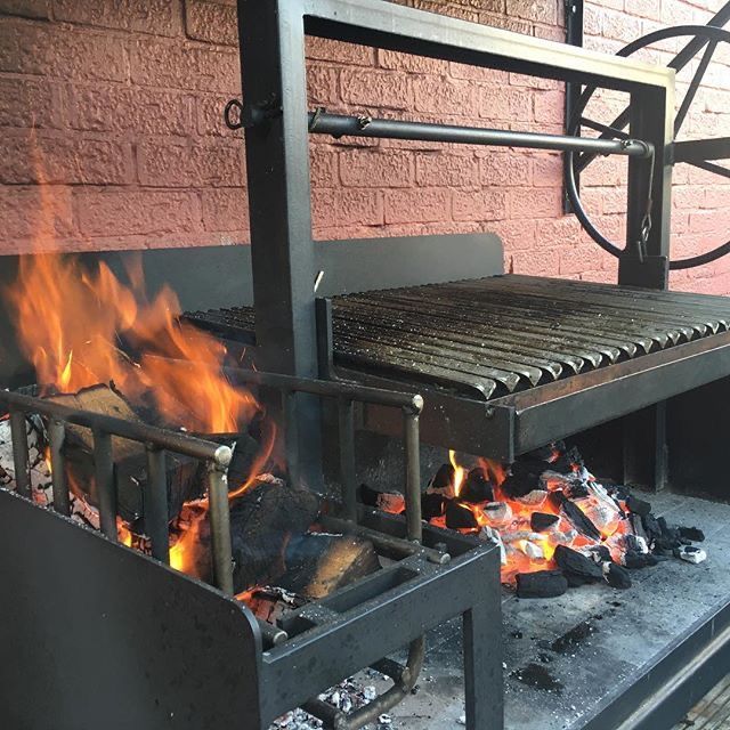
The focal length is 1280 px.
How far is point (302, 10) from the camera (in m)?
1.609
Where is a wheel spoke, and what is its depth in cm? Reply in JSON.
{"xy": [694, 86], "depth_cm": 240.9}
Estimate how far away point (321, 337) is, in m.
1.660
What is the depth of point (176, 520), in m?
1.559
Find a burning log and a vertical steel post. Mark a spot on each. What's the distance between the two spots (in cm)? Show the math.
Burning log: pixel (122, 459), depth ≈ 159.9 cm
Vertical steel post: pixel (413, 476), depth ≈ 143.9 cm
Difference in the image plane ≈ 35.7 cm
Depth difference = 159.9 - 143.9 = 16.0 cm
Distance = sqrt(difference in the image plane^2 + depth difference^2) = sqrt(35.7^2 + 16.0^2) = 39.1 cm
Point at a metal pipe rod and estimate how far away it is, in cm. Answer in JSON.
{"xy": [470, 136], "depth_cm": 194.1}
